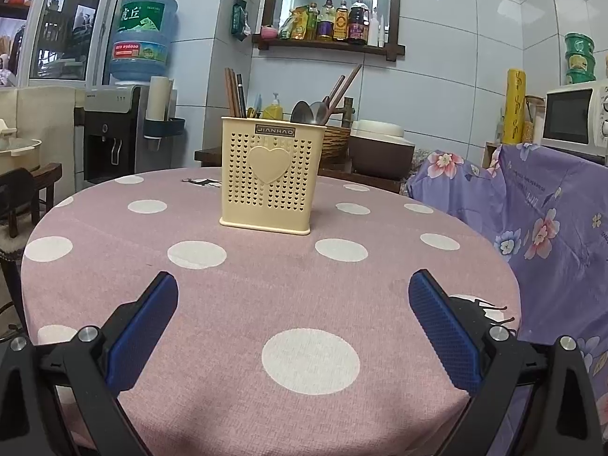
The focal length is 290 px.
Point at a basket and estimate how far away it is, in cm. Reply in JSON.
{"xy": [269, 160], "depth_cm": 38.3}
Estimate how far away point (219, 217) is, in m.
0.440
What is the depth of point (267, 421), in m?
0.127
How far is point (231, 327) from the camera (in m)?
0.208
